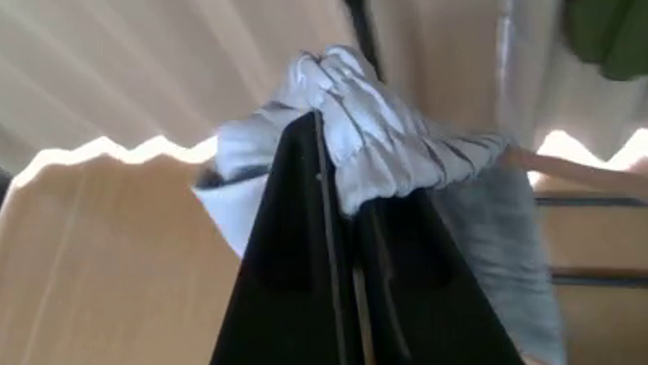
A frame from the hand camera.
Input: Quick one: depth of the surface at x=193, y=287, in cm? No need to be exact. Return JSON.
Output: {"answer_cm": 126}
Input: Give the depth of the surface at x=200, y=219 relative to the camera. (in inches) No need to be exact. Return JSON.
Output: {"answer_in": 52}
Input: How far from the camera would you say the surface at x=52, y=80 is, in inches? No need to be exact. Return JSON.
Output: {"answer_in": 45}
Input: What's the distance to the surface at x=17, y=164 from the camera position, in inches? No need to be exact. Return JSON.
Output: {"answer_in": 61}
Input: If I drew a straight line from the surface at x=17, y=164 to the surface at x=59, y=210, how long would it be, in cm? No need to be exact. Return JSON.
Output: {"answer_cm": 24}
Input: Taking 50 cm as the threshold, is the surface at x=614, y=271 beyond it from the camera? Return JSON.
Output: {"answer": true}
